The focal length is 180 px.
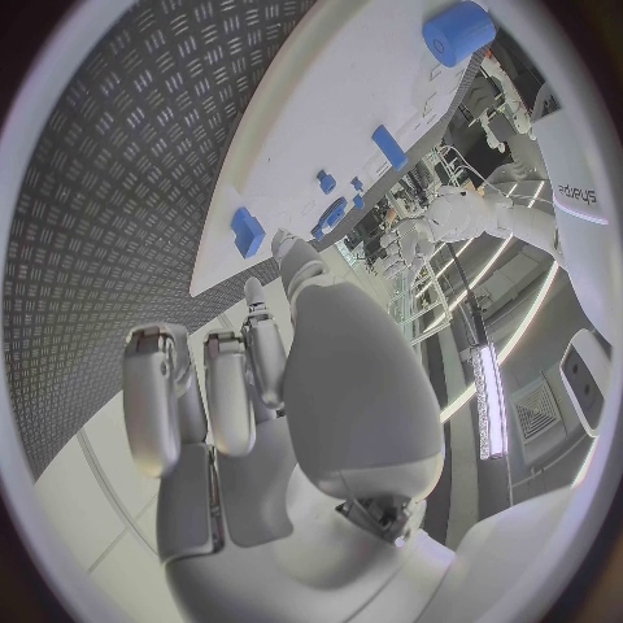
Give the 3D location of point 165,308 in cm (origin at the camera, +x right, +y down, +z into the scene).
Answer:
(-13.9, -0.2, 14.1)

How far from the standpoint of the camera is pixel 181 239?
0.10 metres

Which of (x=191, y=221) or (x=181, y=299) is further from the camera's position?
(x=181, y=299)

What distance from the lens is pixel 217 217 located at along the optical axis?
0.350 feet

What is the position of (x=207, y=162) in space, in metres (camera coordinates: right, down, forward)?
(-0.052, -0.063, 0.071)

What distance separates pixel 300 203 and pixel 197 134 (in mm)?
140

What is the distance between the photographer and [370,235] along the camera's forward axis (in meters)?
1.89

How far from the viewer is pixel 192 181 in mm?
73

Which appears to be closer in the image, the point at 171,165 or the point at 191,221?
the point at 171,165

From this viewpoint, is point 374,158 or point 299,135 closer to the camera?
point 299,135

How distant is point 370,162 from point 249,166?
0.22 metres

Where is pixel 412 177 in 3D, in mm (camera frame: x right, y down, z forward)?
(544, -548, 701)

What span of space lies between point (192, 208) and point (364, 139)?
153 millimetres

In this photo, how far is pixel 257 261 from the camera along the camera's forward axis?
0.790 ft

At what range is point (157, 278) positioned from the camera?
104 millimetres

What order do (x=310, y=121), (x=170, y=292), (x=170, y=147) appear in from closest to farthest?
(x=170, y=147), (x=310, y=121), (x=170, y=292)

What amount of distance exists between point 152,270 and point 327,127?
0.460ft

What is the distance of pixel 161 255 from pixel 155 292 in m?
0.04

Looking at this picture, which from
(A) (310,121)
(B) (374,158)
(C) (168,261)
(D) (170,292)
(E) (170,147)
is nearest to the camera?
(E) (170,147)

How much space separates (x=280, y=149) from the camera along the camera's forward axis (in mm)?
83

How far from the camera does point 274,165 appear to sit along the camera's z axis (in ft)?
0.30

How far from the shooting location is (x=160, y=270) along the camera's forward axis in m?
0.10

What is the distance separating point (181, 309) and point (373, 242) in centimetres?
215.2
